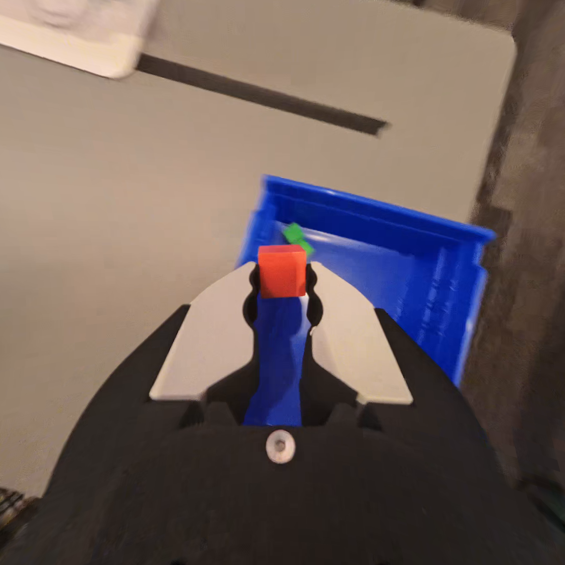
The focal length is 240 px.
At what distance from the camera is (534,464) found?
3.381 ft

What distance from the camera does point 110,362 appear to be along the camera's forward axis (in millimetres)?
311

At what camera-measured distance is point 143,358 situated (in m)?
0.07

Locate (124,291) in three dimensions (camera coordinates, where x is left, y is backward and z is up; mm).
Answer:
(209, -312, -11)

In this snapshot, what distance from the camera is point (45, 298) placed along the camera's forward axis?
1.025 feet

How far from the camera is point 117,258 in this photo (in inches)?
12.32

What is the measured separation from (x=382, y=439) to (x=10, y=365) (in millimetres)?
466

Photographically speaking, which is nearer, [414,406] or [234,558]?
[234,558]

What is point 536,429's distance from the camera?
103.1 centimetres

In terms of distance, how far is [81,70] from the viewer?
314 millimetres

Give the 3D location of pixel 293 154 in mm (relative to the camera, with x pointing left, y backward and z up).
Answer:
(-14, -314, 170)

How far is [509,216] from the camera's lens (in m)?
1.04

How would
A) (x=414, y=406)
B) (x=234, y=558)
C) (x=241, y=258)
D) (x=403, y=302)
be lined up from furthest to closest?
(x=403, y=302) > (x=241, y=258) > (x=414, y=406) > (x=234, y=558)

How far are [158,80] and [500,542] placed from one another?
0.46m

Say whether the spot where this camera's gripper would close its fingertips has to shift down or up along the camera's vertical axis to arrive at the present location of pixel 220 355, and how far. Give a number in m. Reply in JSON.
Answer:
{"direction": "down", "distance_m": 0.032}

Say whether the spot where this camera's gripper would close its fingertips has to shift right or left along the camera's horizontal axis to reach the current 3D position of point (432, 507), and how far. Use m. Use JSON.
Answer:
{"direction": "right", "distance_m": 0.027}

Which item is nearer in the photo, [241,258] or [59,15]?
[241,258]

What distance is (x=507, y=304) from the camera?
1.04 m

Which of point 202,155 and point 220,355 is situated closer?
point 220,355

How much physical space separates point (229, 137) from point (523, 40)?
1611 millimetres

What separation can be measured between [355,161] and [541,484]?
1613mm

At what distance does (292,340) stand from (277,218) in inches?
6.20

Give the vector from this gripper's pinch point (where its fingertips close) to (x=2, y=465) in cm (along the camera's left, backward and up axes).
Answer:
(36.6, -16.7, -25.0)

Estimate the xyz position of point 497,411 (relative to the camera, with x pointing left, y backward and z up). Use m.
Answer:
(-0.937, -1.035, -0.562)

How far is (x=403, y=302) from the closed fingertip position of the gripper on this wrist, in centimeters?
22.6

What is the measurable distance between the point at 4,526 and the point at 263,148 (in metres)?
0.66

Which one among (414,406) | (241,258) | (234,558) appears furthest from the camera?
(241,258)
